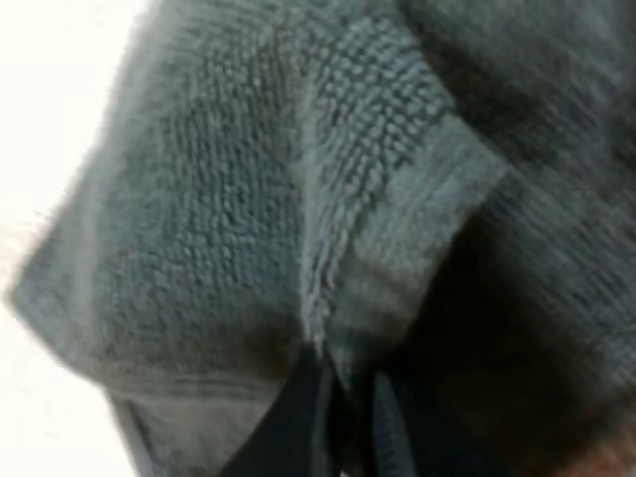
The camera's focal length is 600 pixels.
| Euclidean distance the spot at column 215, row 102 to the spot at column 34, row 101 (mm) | 128 |
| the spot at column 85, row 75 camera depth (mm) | 216 |
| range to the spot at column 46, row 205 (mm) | 239 |
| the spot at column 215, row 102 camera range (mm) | 150 |
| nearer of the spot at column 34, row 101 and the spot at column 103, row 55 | spot at column 103, row 55 |
